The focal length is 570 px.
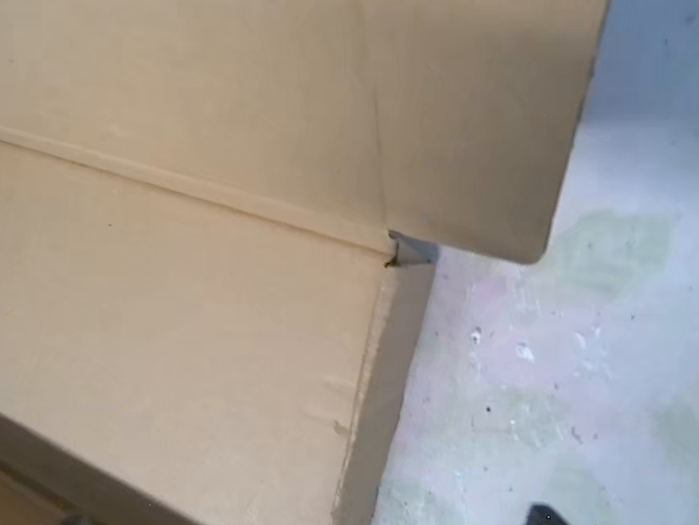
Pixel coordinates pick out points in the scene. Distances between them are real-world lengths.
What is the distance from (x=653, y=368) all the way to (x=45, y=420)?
0.280 metres

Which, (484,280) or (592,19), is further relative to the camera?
(484,280)

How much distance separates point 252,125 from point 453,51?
2.60 inches

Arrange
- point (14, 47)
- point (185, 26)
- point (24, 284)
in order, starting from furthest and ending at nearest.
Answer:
point (24, 284), point (14, 47), point (185, 26)

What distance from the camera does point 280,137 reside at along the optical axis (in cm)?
15.8

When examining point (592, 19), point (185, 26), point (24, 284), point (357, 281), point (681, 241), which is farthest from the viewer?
point (24, 284)

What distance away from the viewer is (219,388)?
263 mm

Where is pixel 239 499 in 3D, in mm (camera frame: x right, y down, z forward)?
(-51, 98, 263)

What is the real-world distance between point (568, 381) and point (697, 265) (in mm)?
58

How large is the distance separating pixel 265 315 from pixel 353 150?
0.399ft

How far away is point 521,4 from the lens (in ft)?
0.321

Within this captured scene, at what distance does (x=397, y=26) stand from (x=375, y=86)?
0.018m

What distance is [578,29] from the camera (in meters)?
0.098

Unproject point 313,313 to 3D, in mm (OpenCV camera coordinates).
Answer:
(-17, 20, 249)

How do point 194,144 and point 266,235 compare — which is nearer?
point 194,144

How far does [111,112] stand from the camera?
7.11 inches

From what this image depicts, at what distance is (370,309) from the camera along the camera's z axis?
0.793ft

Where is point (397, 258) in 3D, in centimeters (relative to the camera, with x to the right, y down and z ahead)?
(1.6, -0.2, 20.6)

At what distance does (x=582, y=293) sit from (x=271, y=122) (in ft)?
0.437

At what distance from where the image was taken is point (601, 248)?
8.58 inches

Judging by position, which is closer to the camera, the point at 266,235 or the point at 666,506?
the point at 666,506

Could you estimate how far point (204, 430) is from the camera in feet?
0.874

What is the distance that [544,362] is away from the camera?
0.738ft
